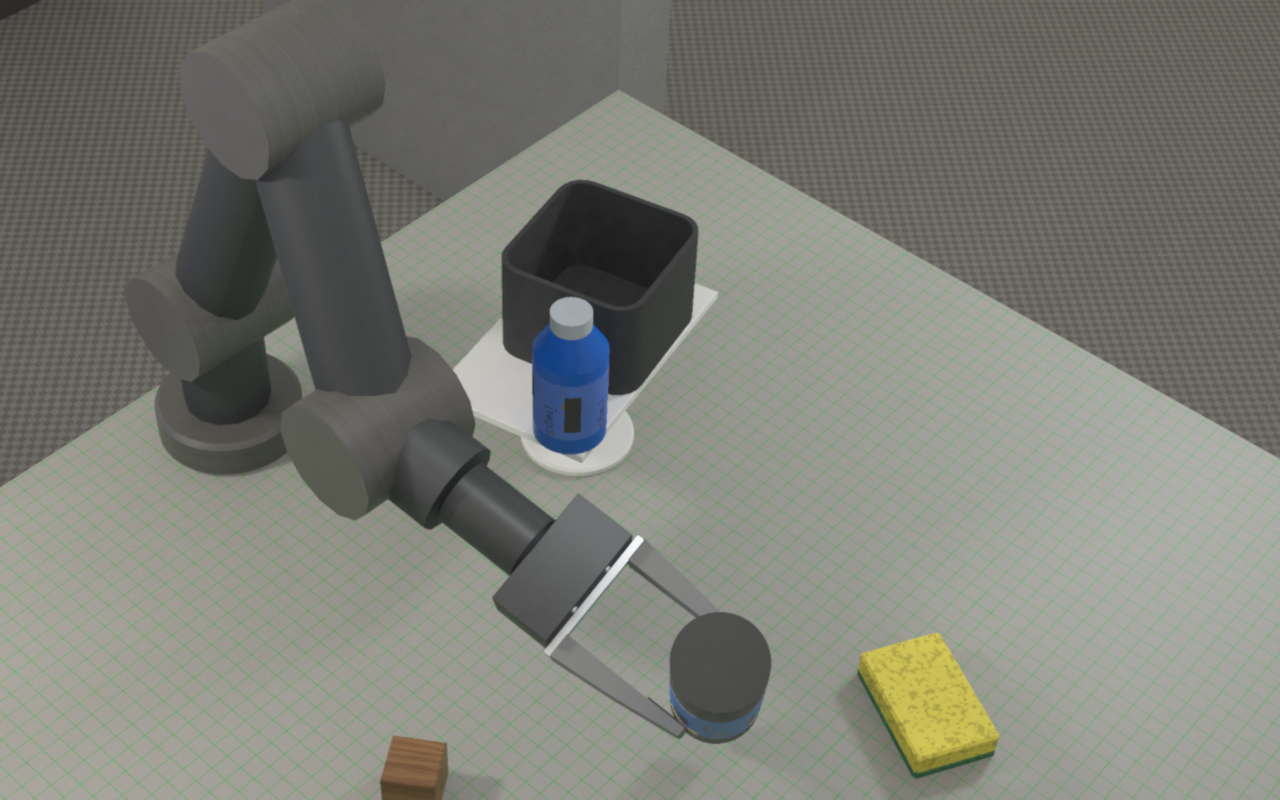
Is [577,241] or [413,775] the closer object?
[413,775]

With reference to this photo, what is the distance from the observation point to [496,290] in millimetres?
1734

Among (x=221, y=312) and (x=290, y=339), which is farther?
(x=290, y=339)

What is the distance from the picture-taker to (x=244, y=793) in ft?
4.467

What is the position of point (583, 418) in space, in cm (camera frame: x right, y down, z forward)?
(-4.0, 1.3, 142.6)

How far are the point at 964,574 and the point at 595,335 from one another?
354mm

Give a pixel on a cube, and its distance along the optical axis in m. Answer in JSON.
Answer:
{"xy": [414, 770], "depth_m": 1.335}

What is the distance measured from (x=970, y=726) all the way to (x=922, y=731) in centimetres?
3.5

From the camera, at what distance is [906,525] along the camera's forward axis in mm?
1557

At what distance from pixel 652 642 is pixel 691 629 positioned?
0.294 metres

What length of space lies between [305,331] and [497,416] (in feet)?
0.720

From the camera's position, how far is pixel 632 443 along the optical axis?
1.605 m

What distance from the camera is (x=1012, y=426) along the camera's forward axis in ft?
5.377

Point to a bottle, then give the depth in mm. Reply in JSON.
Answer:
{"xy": [718, 676], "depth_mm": 1168}

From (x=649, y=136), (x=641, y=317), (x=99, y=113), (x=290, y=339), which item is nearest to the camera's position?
(x=641, y=317)

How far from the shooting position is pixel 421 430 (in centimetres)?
130.3

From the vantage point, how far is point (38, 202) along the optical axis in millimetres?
2946

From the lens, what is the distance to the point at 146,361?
8.914 feet

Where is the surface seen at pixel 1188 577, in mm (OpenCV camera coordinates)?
(421, 136, 1530)
